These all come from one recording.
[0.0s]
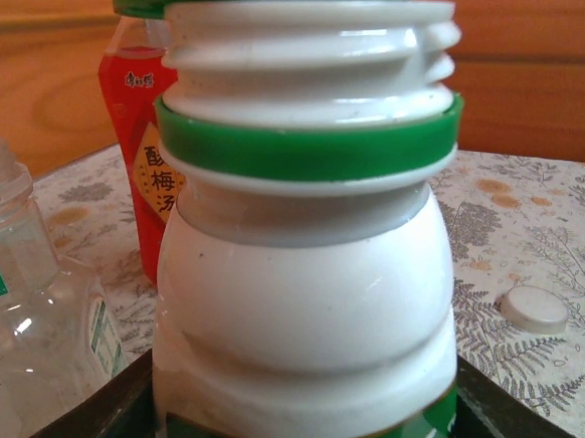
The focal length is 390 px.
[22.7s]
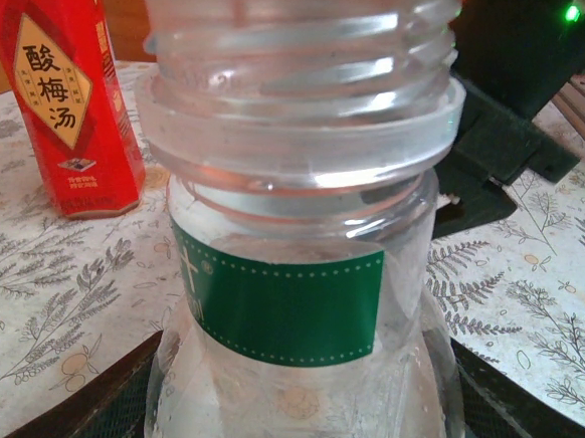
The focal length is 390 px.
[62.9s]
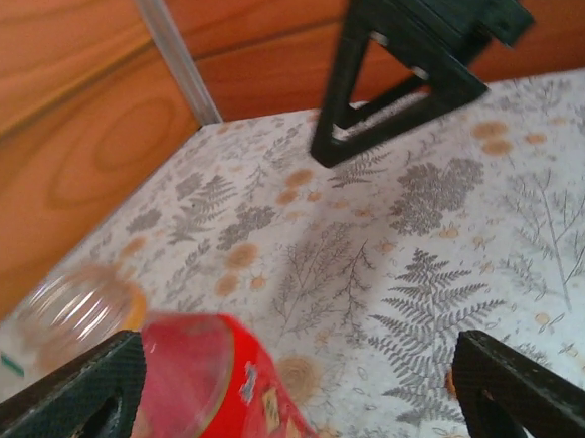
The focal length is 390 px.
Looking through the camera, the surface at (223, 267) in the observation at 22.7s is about 0.068 m away.
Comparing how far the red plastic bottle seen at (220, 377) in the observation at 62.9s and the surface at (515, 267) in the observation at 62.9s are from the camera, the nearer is the red plastic bottle seen at (220, 377) in the observation at 62.9s.
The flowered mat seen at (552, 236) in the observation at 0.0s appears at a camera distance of 0.369 m.
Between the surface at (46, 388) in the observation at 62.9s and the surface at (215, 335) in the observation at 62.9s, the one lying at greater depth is the surface at (215, 335) in the observation at 62.9s.
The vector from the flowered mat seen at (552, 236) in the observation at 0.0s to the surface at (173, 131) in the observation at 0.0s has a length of 0.408 m.
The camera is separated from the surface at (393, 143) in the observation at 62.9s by 0.513 m.
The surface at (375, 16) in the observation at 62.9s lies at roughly 0.148 m from the camera.
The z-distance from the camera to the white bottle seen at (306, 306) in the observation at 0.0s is 0.057 m.
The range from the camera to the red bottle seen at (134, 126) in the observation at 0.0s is 0.246 m.
